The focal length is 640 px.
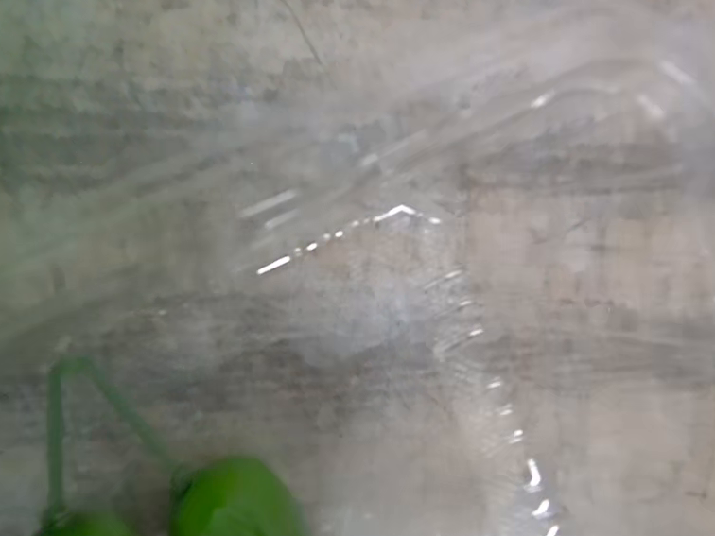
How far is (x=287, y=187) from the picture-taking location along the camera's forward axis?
116 mm

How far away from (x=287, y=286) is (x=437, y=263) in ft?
0.098

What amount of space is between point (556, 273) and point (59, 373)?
3.82 inches

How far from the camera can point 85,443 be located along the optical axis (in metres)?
0.107

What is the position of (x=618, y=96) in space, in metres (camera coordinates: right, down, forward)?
(0.055, -0.034, 0.137)

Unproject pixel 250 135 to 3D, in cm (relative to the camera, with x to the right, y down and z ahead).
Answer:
(-1.9, -2.2, 11.4)

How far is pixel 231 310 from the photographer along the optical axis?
11.4 cm

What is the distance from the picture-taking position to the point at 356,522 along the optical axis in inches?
4.82

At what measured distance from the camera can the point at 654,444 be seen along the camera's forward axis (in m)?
0.143

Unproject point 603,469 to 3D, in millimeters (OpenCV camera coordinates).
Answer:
(53, 41, 139)

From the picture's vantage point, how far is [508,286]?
13.0cm

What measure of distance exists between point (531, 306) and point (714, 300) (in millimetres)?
47

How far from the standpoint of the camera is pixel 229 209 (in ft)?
0.371

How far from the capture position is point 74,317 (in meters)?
0.106

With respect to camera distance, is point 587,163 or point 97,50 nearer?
point 97,50

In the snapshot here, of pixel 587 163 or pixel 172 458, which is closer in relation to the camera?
pixel 172 458

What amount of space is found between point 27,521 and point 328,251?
0.067 m

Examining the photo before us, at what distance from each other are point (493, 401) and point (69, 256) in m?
0.084

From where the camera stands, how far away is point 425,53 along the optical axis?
4.85 inches
